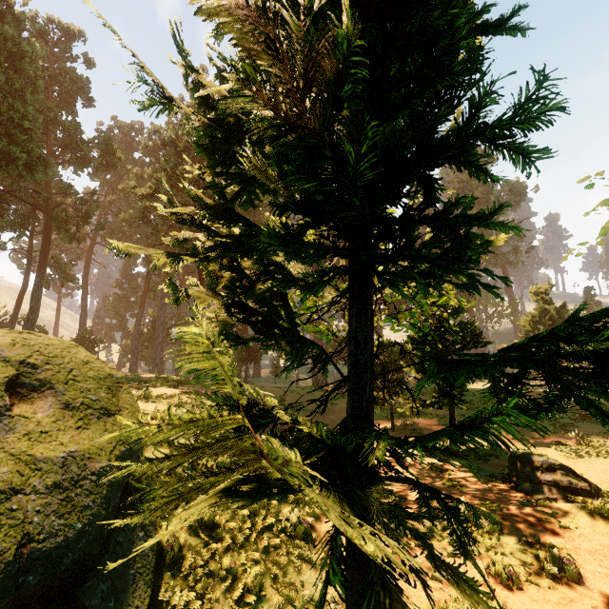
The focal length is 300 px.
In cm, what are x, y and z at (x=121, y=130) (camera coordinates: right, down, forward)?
(-2639, -2502, 4388)

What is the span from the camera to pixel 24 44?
18156mm

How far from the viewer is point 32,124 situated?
2000 centimetres

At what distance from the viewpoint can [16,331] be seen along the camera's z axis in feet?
19.7

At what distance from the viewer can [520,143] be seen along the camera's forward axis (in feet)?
6.83

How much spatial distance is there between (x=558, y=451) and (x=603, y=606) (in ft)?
40.5

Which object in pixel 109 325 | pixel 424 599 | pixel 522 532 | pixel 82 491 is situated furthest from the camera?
pixel 109 325

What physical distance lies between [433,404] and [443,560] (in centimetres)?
1559

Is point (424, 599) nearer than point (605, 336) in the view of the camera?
No

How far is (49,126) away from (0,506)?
2934cm

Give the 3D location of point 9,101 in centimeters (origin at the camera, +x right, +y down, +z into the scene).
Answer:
(-1737, -1195, 1791)

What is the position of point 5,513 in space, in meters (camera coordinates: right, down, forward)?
(-3.71, 2.59, 3.77)

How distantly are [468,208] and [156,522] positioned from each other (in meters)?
8.42

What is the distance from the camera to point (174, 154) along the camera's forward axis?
25.4 metres

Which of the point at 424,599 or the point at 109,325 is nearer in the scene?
the point at 424,599

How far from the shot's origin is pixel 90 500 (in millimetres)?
4484

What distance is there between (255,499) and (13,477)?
4.34m

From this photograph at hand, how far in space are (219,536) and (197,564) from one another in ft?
2.42

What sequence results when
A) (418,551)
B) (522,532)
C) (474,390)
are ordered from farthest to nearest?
1. (474,390)
2. (522,532)
3. (418,551)

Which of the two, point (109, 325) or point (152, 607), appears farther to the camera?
point (109, 325)

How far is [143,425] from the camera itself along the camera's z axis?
1.16m

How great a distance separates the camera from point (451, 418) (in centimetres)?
1535

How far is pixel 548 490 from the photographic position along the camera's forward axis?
10.4 meters
